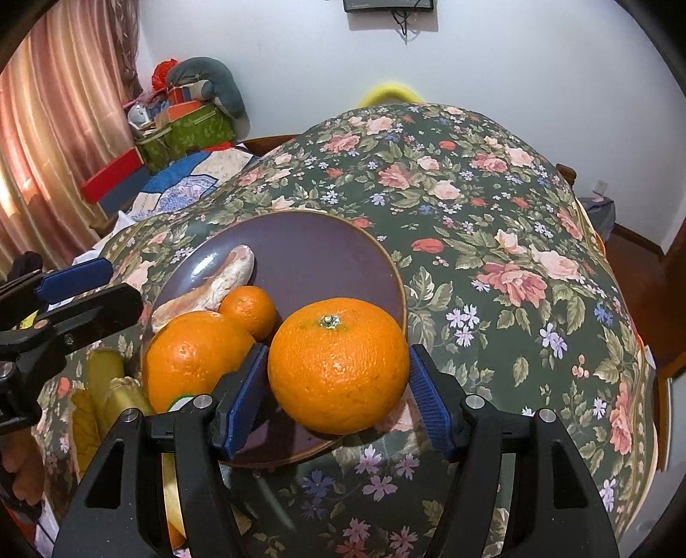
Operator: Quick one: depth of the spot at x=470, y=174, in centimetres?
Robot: 32.6 cm
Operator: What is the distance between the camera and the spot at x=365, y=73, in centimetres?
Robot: 98.7 cm
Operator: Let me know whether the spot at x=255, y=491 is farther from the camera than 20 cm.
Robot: no
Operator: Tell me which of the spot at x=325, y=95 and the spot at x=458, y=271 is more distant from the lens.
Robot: the spot at x=325, y=95
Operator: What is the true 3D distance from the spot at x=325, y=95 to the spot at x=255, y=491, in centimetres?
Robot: 151.4 cm
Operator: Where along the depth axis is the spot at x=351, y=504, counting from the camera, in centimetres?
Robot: 9.6 cm
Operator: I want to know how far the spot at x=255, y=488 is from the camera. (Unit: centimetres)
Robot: 10.7 cm
